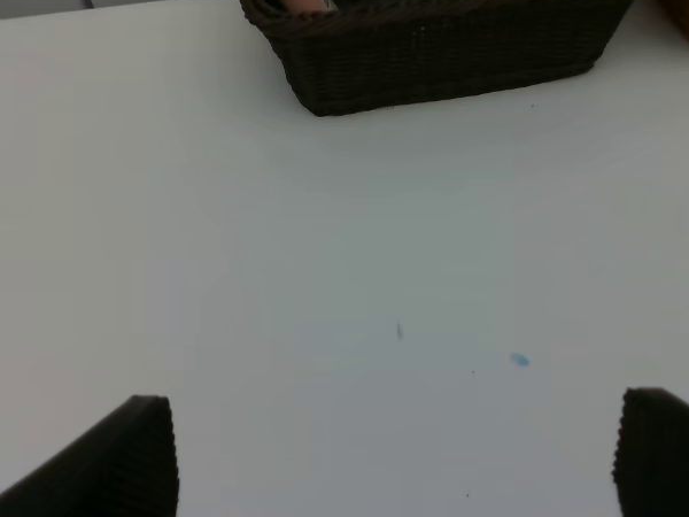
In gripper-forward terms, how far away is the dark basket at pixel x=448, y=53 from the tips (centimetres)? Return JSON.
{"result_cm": 41.8}
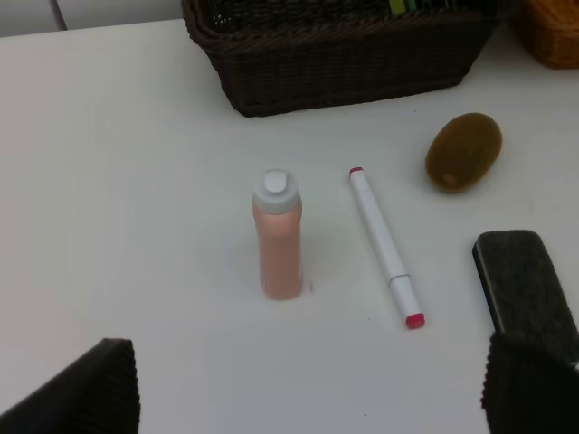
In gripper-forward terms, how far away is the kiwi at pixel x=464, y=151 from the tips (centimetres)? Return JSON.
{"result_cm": 34.5}
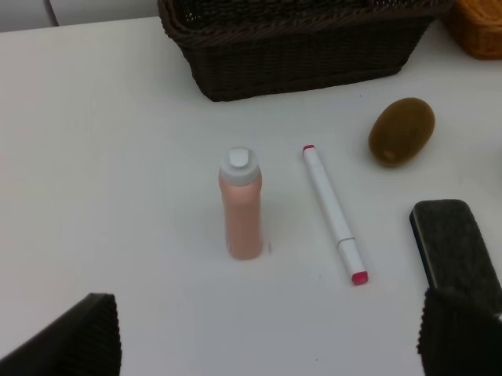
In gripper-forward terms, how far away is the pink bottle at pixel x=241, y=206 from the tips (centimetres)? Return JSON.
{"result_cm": 23.1}
